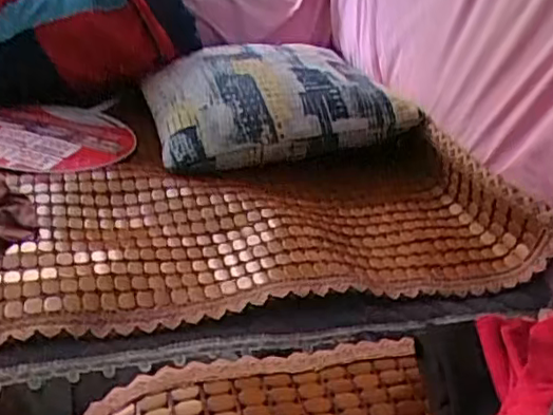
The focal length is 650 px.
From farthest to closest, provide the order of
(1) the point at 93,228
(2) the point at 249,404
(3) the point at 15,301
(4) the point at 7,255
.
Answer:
1. (1) the point at 93,228
2. (4) the point at 7,255
3. (3) the point at 15,301
4. (2) the point at 249,404

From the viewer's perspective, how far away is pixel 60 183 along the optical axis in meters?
0.902

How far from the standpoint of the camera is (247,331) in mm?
708

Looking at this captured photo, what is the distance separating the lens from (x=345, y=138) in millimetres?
1008

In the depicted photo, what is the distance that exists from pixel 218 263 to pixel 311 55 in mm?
529

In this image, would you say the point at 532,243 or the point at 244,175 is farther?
the point at 244,175

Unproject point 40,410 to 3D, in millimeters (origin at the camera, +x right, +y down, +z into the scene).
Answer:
(-228, 196, 633)

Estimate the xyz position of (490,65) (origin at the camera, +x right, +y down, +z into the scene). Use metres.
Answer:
(0.298, -0.197, 0.901)

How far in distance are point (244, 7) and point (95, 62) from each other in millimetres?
292

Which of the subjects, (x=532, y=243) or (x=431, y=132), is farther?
(x=431, y=132)

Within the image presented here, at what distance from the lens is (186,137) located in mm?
986

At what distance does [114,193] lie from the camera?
901 mm

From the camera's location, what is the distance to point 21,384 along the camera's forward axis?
0.632 m

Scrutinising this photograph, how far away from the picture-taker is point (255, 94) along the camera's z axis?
3.398 ft

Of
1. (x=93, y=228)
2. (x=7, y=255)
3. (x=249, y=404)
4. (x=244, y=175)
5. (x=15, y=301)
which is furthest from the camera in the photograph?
(x=244, y=175)

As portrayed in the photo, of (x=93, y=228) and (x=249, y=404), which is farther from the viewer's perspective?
(x=93, y=228)

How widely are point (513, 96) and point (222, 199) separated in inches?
16.34

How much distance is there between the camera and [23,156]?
93.5cm

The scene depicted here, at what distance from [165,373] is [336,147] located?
0.508 metres

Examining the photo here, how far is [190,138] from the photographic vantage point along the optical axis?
0.985m

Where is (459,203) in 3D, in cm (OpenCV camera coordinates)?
(27.1, -0.6, 95.6)

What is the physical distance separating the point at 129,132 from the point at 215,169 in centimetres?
18.2

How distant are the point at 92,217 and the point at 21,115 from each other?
0.297 m
